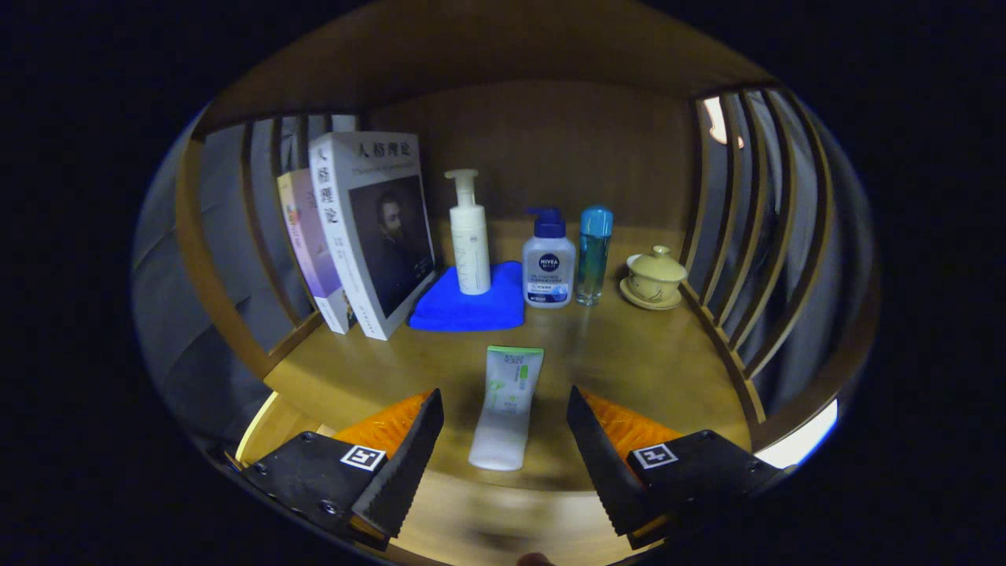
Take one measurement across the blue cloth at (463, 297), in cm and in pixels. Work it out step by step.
Real size ≈ 12.5 cm
Edge pixels: (418, 301), (521, 294)
Apparent size = √((521 − 418)² + (301 − 294)²) = 103 px
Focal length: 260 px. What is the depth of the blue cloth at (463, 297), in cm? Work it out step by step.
Depth = focal length × real size / apparent size = 260 × 12.5 / 103 = 31.6 cm
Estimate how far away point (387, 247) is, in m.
0.263
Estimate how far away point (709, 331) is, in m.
0.242
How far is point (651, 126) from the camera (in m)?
0.241
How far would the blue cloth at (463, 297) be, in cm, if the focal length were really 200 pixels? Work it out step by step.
Depth = focal length × real size / apparent size = 200 × 12.5 / 103 = 24.3 cm
